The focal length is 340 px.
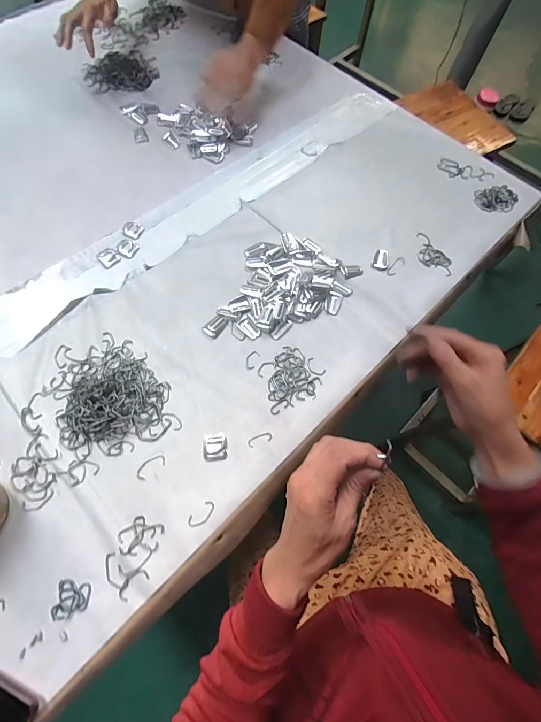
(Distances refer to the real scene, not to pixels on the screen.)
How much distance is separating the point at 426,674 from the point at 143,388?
0.431 meters

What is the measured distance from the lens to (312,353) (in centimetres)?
53.1

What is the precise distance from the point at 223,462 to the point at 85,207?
53.9 cm

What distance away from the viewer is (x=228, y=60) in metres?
0.633

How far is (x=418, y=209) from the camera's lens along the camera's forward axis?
64.0 centimetres

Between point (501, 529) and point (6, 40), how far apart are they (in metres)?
1.325

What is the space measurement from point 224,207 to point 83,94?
1.484ft

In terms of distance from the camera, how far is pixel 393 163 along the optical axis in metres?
0.678

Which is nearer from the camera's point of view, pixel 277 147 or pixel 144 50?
pixel 277 147

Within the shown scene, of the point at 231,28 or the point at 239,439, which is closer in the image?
the point at 239,439

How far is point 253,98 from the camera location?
756 millimetres

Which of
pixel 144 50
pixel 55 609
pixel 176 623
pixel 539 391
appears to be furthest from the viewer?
pixel 176 623

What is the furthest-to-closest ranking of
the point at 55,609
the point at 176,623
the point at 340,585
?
1. the point at 176,623
2. the point at 340,585
3. the point at 55,609

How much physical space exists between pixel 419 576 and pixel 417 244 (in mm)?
535

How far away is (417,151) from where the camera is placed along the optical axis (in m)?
0.701

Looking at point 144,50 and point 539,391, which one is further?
point 144,50

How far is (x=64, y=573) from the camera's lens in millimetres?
405

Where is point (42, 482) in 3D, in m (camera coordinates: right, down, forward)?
(-0.298, 0.158, 0.445)

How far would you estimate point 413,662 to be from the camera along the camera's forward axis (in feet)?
0.852

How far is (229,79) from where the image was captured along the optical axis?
0.634 metres

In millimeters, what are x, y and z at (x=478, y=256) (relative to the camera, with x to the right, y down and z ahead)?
(369, -185, 605)

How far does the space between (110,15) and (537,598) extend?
1.126m

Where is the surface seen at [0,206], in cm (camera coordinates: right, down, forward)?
(-49.4, -28.2, 62.3)
